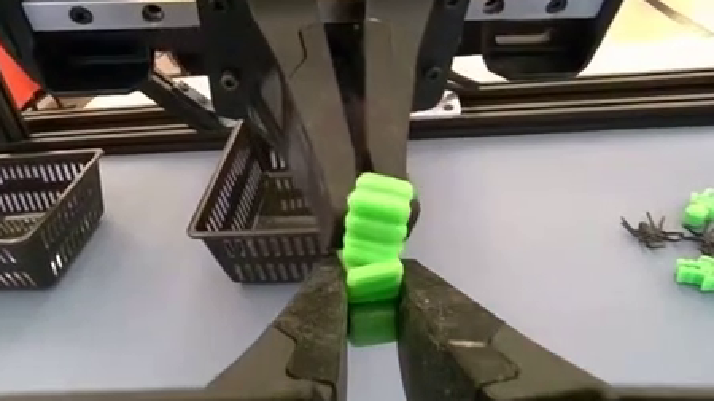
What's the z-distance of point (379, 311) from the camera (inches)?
4.0
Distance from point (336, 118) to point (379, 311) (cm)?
4.6
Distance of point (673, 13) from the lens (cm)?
293.2
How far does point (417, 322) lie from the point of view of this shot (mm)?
84
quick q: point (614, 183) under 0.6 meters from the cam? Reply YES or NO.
YES.
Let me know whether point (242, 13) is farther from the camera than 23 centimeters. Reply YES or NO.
NO.
